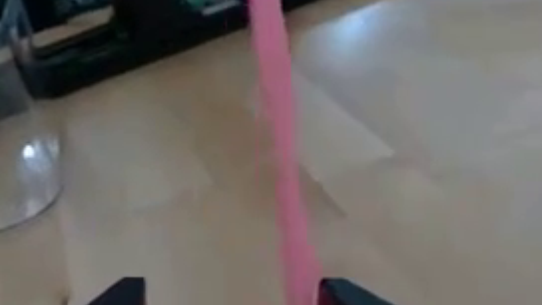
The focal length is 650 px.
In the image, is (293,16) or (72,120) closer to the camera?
(72,120)

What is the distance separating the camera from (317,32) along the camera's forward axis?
48.6 centimetres

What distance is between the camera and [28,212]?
35.9 centimetres

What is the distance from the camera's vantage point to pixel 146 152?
39.3 cm

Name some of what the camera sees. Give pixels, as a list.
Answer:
- hanging strip [299, 262]

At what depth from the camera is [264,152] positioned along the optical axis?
0.36 m

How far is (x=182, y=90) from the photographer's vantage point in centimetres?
45.6

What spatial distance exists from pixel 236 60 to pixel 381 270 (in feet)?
0.80

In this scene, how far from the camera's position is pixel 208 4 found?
0.52 meters

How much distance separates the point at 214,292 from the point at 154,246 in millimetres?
50

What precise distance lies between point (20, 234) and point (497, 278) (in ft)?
0.79

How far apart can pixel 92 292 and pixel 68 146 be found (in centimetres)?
15.5

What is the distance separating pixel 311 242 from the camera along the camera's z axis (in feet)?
0.97

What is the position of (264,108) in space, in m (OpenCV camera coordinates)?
(-0.006, -0.027, 0.408)

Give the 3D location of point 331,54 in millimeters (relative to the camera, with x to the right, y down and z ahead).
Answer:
(38, -65, 450)

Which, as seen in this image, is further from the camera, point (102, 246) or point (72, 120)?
point (72, 120)

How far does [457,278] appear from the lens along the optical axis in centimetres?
26.2

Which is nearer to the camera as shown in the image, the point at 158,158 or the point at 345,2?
the point at 158,158
